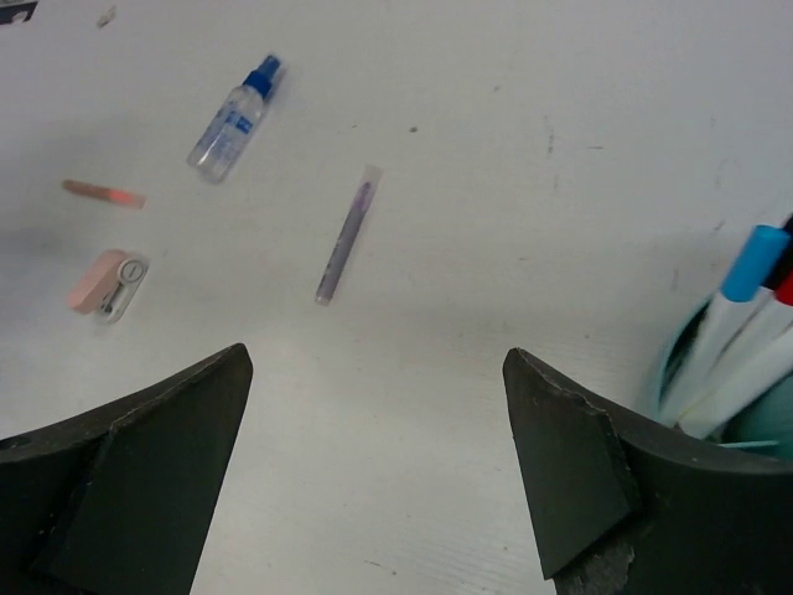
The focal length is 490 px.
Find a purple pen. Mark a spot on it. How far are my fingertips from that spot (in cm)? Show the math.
Where the fingertips would meet: pixel (376, 359), depth ≈ 14.9 cm
Purple pen: pixel (373, 174), depth ≈ 40.1 cm
Forward = object depth - fingertip depth = 40.1 - 14.9 = 25.2 cm
Right of the fingertips ≈ -1.3 cm
Down from the fingertips ≈ -12.4 cm
Distance = sqrt(forward^2 + right^2 + down^2) = sqrt(25.2^2 + (-1.3)^2 + (-12.4)^2) = 28.1 cm
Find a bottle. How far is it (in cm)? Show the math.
Position in the image: (232, 127)
Opposite edges: (201, 175), (278, 59)
Size in the image = sqrt((278 - 201)^2 + (175 - 59)^2) = 139 px
Actual size ≈ 13.1 cm
Depth = focal length * actual size / size in the image = 490 * 13.1 / 139 = 46.2 cm
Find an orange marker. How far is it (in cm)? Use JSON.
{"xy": [100, 192], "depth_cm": 49.9}
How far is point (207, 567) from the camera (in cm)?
34.6
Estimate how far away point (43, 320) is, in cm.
47.3
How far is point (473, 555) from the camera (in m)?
0.295
